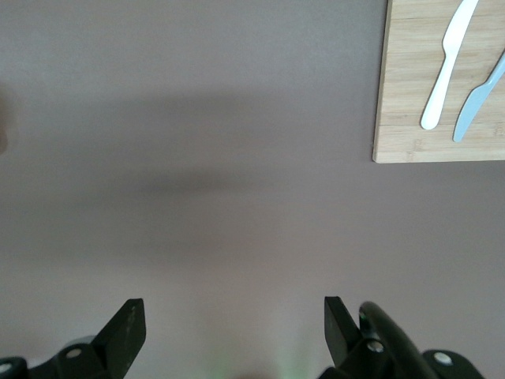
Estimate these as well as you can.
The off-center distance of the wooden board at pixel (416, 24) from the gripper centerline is 216 millimetres right.
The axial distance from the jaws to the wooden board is 243 millimetres.
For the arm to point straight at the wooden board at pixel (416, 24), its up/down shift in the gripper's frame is 242 millimetres up.
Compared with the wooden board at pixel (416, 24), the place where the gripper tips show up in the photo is lower.
